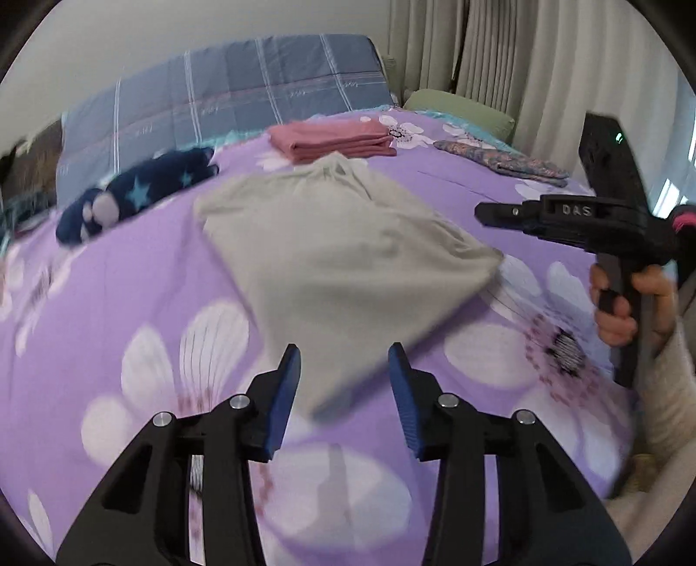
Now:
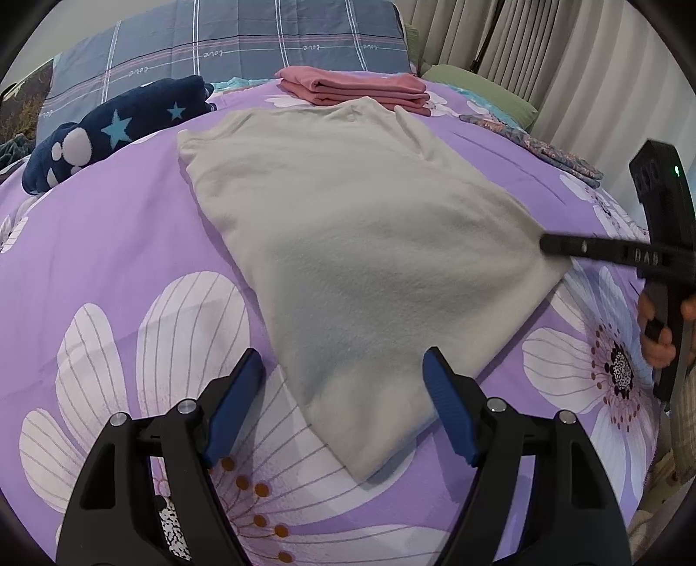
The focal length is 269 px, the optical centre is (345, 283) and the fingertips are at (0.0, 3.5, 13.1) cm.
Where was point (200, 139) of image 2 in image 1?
[210, 204]
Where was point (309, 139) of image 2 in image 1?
[290, 198]
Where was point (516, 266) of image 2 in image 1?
[449, 277]
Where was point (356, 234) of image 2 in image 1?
[326, 267]
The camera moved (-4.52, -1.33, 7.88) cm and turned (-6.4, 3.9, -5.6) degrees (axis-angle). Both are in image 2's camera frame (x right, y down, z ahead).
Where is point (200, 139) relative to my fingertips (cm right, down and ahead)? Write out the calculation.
Match in image 1: (210, 204)
Lens distortion: too large to triangulate
Depth: about 19.9 cm
Right of the camera: about -13.6 cm
Down from the camera: about -13.5 cm
From the fingertips = (right, down, depth) - fingertips = (-13.6, -13.5, 19.9) - (0.0, 3.5, 13.1) = (-13.6, -17.0, 6.8) cm
Between the fingers? no
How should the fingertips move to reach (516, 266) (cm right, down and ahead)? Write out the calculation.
Match in image 1: (449, 277)
Lens distortion: too large to triangulate
Depth: about 15.7 cm
Right of the camera: about 11.8 cm
Down from the camera: about -1.1 cm
From the fingertips = (right, down, depth) - fingertips = (11.8, -1.1, 15.7) - (0.0, 3.5, 13.1) = (11.8, -4.6, 2.6) cm
Between the fingers? no
